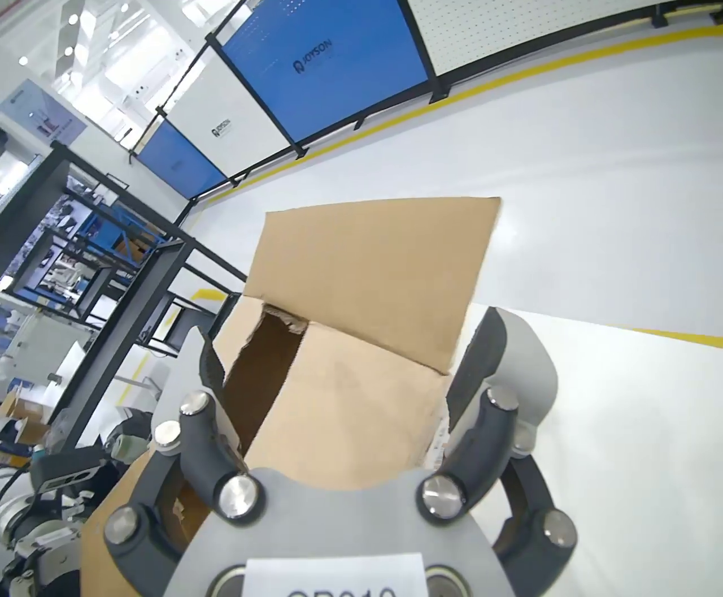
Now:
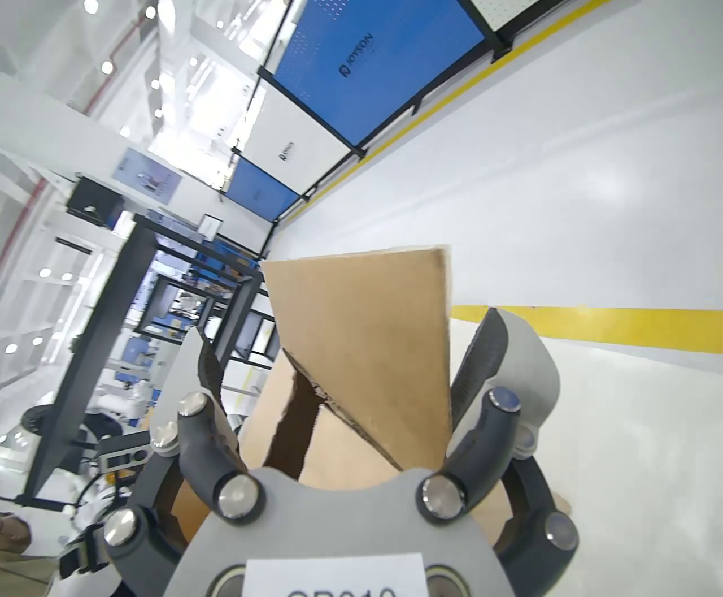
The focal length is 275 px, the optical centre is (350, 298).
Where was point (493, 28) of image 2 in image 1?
[437, 73]
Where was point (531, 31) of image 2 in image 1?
[466, 85]
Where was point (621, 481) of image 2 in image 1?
hidden
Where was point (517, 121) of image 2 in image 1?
[444, 157]
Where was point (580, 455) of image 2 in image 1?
hidden
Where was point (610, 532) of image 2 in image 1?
hidden
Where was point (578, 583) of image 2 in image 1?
hidden
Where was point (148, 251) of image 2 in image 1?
[52, 192]
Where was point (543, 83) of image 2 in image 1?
[468, 131]
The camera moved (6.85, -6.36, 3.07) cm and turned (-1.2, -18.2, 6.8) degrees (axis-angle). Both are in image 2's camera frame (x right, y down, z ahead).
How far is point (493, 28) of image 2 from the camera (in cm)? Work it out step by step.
Match in image 1: (437, 73)
Lens distortion: too large to triangulate
Depth by eye: about 141.6 cm
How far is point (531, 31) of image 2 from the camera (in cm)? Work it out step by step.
Match in image 1: (466, 85)
Lens distortion: too large to triangulate
Depth by eye: about 135.5 cm
